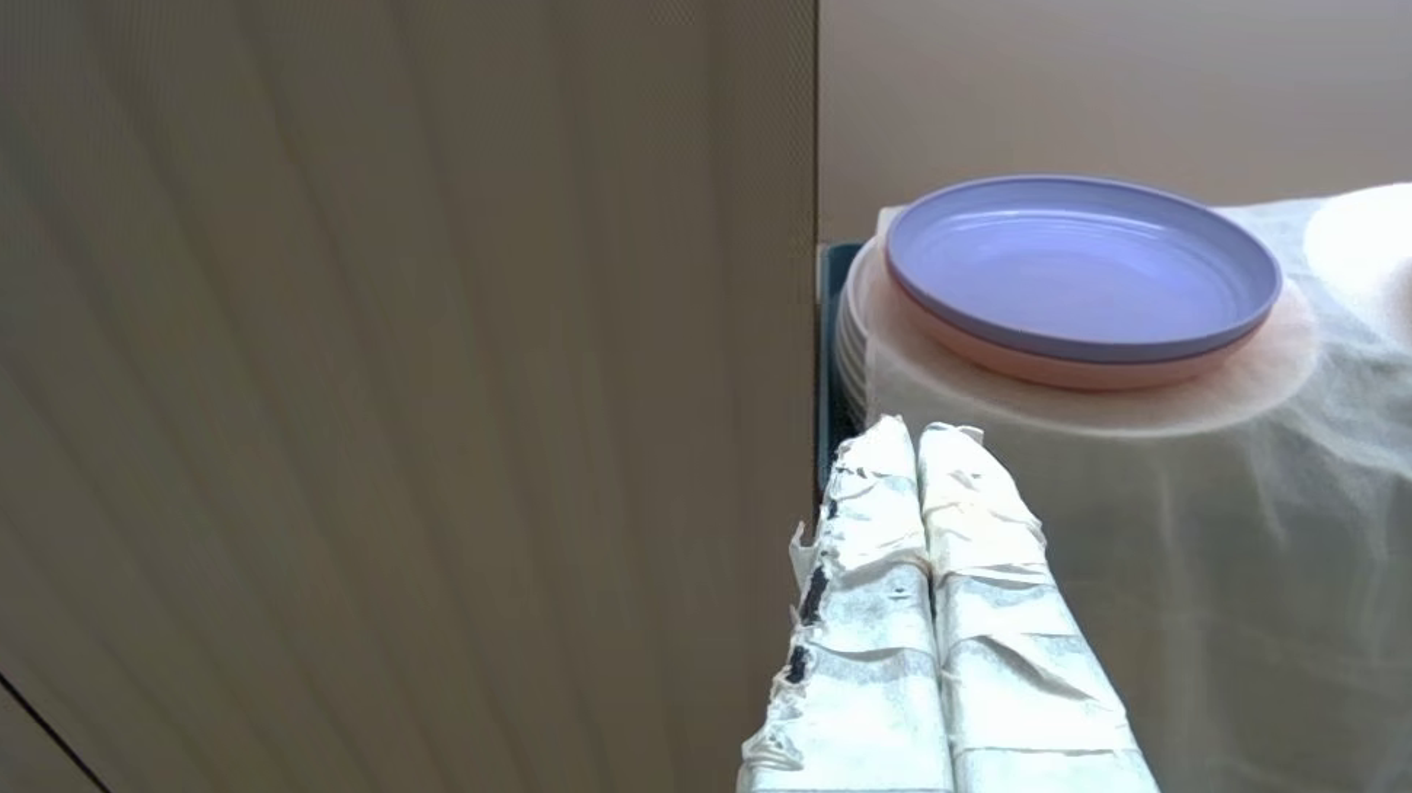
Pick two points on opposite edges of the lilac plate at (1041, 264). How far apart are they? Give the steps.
Physical size ≈ 19.4 cm
Edge pixels: (887, 246), (1279, 292)
Size in the image = √((1279 - 887)² + (292 - 246)²) = 395 px
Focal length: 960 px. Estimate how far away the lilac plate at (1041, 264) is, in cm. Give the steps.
Distance = focal length × physical size / size in the image = 960 × 19.4 / 395 = 47.1 cm
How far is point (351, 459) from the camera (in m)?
0.375
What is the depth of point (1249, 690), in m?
0.465
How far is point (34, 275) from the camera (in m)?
0.324
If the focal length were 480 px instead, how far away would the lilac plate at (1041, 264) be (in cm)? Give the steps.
Distance = focal length × physical size / size in the image = 480 × 19.4 / 395 = 23.6 cm
